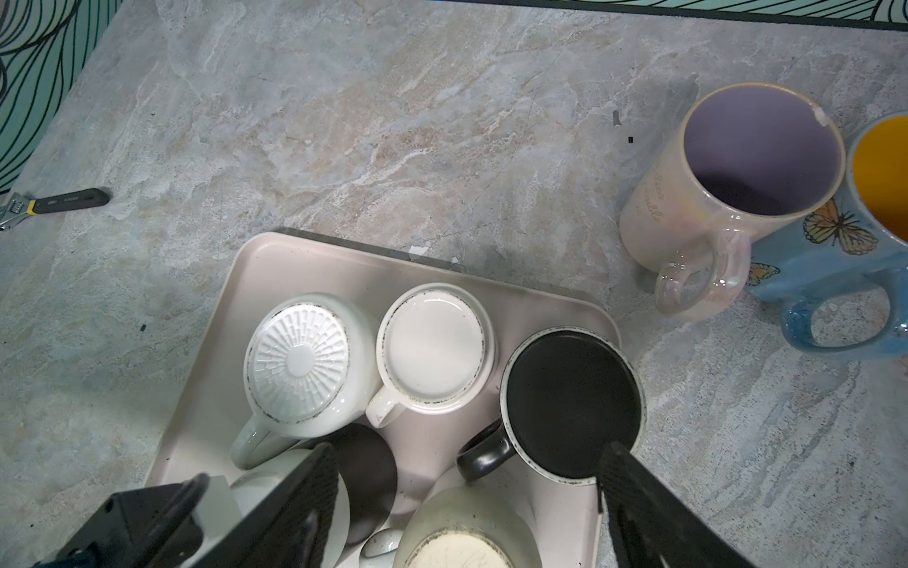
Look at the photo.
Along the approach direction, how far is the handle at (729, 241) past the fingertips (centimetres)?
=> ~11.5 centimetres
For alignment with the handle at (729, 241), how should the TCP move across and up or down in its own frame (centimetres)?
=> 15.8 centimetres to the right, 2.1 centimetres up
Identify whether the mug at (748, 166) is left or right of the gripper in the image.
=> right
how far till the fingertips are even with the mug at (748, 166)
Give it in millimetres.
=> ~186 millimetres
